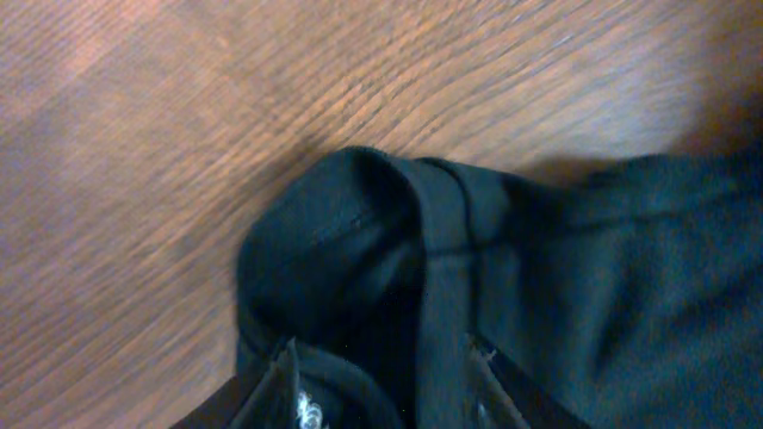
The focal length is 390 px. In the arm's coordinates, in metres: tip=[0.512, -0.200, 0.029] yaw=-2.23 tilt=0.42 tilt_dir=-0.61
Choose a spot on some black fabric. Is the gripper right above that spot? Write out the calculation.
Black fabric: at (407, 254)
Spot straight below the gripper: (381, 322)
Gap right in the image ≈ 0.008 m
Gap up in the image ≈ 0.021 m
Image right, in the arm's axes = (cos(yaw), sin(yaw)) = (cos(-2.23), sin(-2.23)) = (-0.612, -0.790)
Image up, in the arm's axes = (-sin(yaw), cos(yaw)) = (0.790, -0.612)
Move = gap right * image right + gap up * image up = 0.008 * (-0.612, -0.790) + 0.021 * (0.790, -0.612) = (0.012, -0.019) m
New position = tip + move = (0.512, -0.200) + (0.012, -0.019) = (0.524, -0.219) m
Distance to move = sqrt(0.012^2 + (-0.019)^2) = 0.022 m
Lined up (within 0.02 m)? 0.022 >= 0.02, so no
